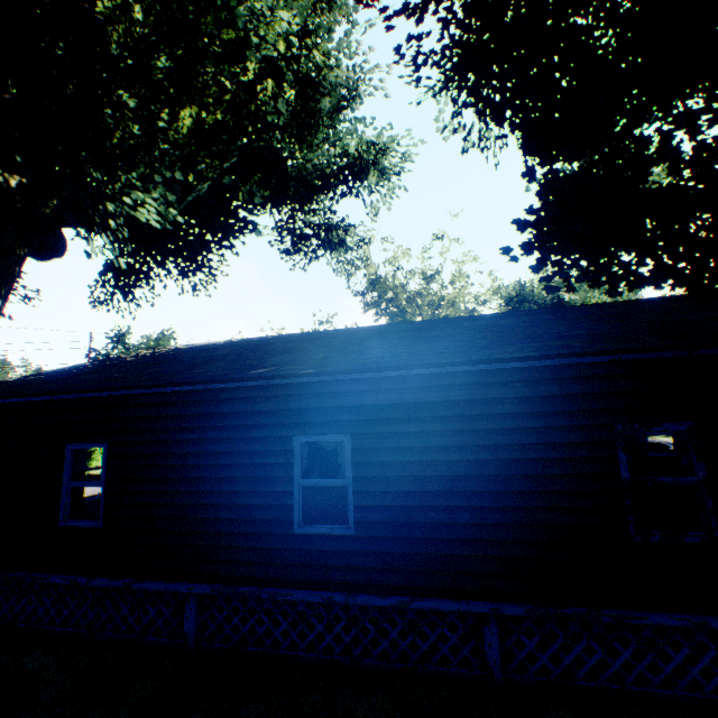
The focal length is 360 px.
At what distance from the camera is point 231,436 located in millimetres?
6598

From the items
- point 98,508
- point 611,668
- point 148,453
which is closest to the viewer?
point 611,668

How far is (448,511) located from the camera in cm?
558

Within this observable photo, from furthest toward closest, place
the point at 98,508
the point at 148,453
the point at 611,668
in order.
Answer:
the point at 98,508
the point at 148,453
the point at 611,668

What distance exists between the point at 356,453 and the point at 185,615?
4.16 metres

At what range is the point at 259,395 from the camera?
6.59 m

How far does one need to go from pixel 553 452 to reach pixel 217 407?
18.9 feet

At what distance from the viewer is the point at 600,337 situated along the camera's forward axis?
507 centimetres

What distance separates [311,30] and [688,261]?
12743mm

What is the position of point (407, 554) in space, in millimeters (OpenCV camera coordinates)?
(764, 3063, 5617)

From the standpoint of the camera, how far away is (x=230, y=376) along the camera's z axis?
544 centimetres

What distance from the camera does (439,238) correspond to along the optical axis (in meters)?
25.8

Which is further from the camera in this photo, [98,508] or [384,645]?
[98,508]

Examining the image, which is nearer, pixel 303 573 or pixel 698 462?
pixel 698 462

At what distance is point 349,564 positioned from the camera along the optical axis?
5789 millimetres

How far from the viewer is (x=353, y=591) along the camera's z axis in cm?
571

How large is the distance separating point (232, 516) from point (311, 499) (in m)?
7.08

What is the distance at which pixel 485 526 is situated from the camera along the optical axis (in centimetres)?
543

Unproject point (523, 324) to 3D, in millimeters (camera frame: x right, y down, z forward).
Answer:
(3419, -712, 7469)

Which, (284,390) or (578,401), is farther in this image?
(284,390)

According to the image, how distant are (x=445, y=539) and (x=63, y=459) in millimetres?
7663

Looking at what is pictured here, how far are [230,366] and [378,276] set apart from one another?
88.5 feet

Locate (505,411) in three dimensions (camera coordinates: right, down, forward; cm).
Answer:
(229, 82, 561)
